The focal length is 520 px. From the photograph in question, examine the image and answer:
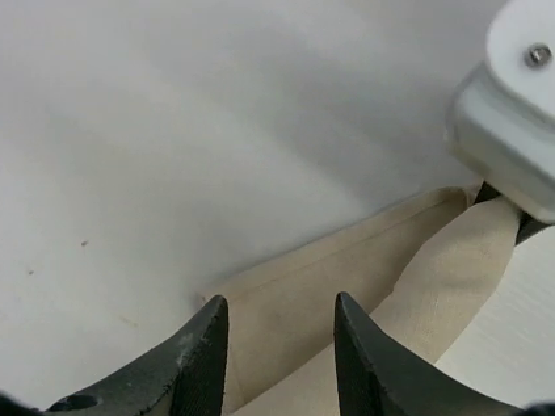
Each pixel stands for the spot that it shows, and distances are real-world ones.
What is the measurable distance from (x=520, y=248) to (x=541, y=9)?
0.205 m

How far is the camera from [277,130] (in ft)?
1.002

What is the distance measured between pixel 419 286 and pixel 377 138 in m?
0.105

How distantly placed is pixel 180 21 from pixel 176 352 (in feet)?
0.886

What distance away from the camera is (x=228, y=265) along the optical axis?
271 mm

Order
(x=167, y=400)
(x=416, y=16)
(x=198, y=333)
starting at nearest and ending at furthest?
1. (x=167, y=400)
2. (x=198, y=333)
3. (x=416, y=16)

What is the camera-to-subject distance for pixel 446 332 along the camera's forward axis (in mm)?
240

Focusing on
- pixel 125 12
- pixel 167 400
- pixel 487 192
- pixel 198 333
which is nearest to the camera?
pixel 167 400

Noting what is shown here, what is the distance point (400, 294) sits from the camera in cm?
24.8

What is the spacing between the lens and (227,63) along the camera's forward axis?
31.8 cm

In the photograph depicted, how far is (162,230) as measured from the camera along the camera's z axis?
273 mm

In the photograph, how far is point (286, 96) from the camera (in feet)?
1.034

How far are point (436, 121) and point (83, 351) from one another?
242mm

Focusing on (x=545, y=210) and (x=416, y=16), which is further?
(x=416, y=16)

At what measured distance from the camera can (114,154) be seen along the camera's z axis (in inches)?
11.23

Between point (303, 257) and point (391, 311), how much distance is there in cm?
5.8

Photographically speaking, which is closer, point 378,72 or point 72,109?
point 72,109

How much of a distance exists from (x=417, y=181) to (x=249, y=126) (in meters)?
0.104

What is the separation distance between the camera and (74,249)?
262 millimetres

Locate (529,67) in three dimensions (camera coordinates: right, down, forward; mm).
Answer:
(59, -33, 120)

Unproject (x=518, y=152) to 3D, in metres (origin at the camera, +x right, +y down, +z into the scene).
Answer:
(0.056, -0.013, 0.119)

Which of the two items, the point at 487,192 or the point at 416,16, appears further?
the point at 416,16

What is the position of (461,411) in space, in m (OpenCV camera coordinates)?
(0.025, 0.028, 0.068)
